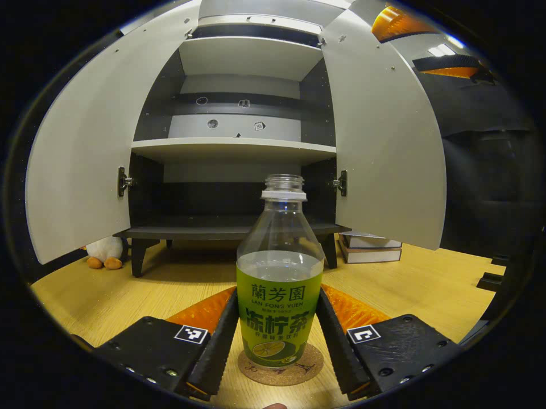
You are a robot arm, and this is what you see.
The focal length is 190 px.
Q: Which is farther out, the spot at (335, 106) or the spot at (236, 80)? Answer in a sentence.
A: The spot at (236, 80) is further.
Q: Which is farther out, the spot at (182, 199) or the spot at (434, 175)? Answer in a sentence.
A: The spot at (182, 199) is further.
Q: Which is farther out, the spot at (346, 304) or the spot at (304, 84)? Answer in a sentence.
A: The spot at (304, 84) is further.
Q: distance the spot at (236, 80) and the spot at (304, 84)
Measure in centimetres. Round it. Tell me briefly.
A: About 27cm, straight-line.
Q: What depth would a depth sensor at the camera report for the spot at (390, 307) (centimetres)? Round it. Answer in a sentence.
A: It's about 23cm away.
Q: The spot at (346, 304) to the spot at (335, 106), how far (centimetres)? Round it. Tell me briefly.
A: Approximately 47cm.
